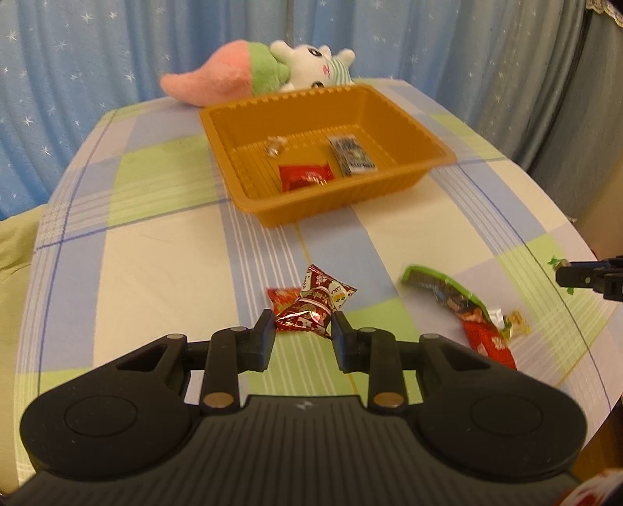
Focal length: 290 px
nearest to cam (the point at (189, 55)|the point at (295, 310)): The point at (295, 310).
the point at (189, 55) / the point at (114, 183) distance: 45.3 cm.
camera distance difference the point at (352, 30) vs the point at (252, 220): 29.9 cm.
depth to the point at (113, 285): 25.3 cm.
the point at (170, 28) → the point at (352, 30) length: 46.9 cm.
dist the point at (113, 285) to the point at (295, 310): 21.7 cm.
